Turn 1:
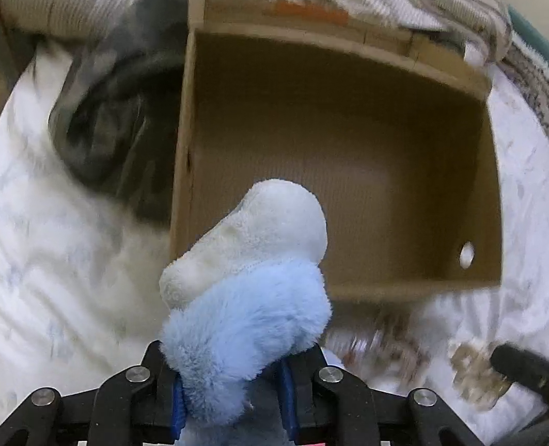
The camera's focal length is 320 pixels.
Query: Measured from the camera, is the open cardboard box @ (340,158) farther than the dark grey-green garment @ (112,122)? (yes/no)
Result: yes
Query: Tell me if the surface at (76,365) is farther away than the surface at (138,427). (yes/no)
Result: yes
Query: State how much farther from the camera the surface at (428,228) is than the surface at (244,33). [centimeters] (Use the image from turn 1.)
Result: 13.1 centimeters
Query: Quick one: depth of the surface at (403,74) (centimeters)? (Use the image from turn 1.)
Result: 23.9 centimeters
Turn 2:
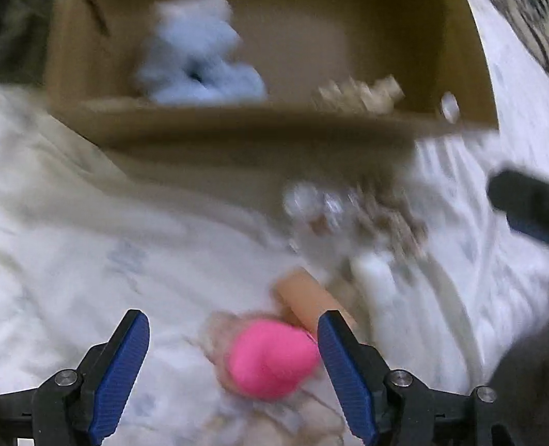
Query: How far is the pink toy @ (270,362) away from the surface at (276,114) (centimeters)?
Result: 12.3 centimeters
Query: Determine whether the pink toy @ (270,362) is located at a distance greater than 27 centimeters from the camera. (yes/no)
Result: no
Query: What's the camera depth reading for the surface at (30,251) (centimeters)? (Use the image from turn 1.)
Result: 22.6 centimeters
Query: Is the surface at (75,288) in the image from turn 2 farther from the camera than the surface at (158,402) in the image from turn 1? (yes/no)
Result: yes
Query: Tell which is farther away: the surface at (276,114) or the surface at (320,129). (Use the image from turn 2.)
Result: the surface at (320,129)
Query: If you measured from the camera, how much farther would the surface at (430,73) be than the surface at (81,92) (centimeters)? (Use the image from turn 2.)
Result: 10.2 centimeters
